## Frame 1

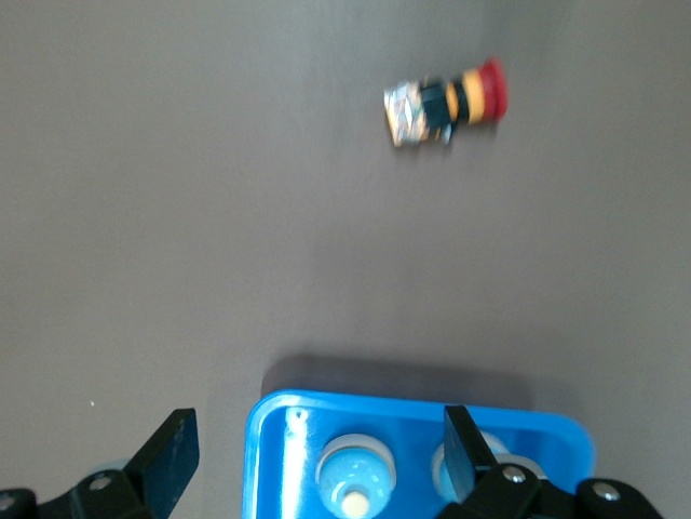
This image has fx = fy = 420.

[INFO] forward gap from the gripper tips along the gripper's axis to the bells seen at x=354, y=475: 13.2 cm.
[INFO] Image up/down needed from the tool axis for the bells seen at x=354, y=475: Down.
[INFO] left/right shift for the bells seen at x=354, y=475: 1.7 cm to the right.
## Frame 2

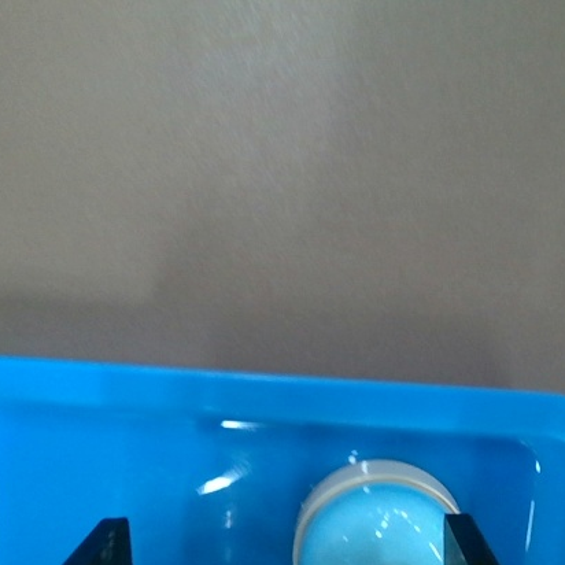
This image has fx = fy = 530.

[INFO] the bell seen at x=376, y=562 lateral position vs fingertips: 2.8 cm to the right.
